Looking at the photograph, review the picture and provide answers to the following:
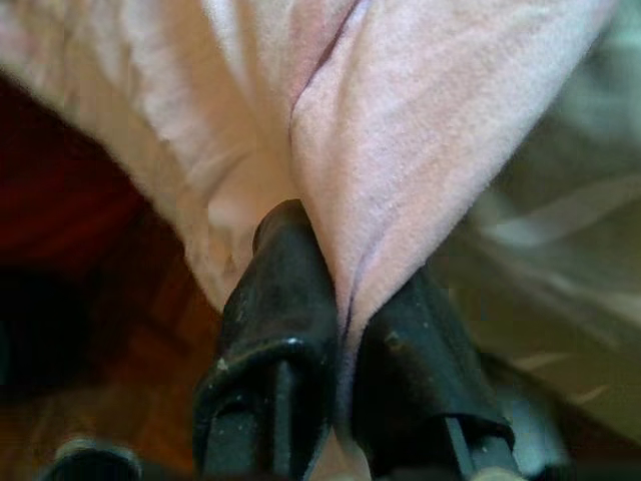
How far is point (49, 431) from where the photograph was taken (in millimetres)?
832

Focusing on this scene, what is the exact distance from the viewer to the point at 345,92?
2.50 inches

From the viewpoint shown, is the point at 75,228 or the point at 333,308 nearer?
the point at 333,308

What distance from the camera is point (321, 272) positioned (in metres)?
0.059

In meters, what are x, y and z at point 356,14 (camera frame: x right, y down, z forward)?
(0.007, -0.037, 0.067)

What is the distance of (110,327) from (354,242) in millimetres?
889

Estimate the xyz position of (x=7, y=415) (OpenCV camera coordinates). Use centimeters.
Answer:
(-68.4, 39.7, 88.0)

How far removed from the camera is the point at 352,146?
0.059m

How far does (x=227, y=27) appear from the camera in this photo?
8.7cm

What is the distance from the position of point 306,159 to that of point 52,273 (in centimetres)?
87.8

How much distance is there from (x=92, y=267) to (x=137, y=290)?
0.108m

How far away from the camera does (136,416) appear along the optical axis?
0.763 meters

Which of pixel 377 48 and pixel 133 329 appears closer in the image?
pixel 377 48

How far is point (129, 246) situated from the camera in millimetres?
826

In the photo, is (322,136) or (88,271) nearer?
(322,136)

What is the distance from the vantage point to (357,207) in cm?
5.8

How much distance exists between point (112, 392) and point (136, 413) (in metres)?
0.072

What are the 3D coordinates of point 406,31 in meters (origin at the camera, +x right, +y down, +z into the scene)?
(0.014, -0.032, 0.062)

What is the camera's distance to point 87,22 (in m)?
0.177

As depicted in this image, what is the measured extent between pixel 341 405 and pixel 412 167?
0.126 feet
